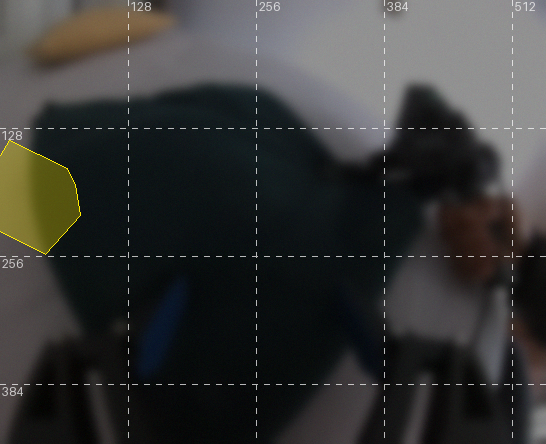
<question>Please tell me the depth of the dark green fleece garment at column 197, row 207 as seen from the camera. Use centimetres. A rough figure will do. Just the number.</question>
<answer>13</answer>
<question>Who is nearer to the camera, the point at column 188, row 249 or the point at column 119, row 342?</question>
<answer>point at column 119, row 342</answer>
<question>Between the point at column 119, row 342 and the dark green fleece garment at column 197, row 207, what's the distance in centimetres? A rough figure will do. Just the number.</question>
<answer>9</answer>
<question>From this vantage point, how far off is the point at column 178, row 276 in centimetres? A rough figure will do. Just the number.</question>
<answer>11</answer>
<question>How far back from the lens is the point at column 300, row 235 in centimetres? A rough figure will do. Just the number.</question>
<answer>15</answer>
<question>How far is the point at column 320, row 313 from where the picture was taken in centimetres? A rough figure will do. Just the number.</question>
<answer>13</answer>
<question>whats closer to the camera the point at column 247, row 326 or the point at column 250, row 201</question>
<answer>point at column 247, row 326</answer>
